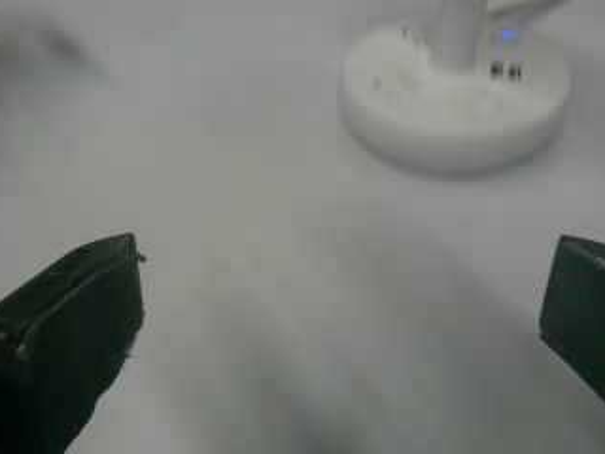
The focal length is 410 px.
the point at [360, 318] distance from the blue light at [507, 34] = 18.0 centimeters
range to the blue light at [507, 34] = 22.7 centimeters
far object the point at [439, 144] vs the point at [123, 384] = The point at [439, 144]
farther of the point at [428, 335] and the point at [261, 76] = The point at [261, 76]
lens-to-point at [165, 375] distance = 15.7 centimeters
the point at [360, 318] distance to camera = 16.4 centimeters
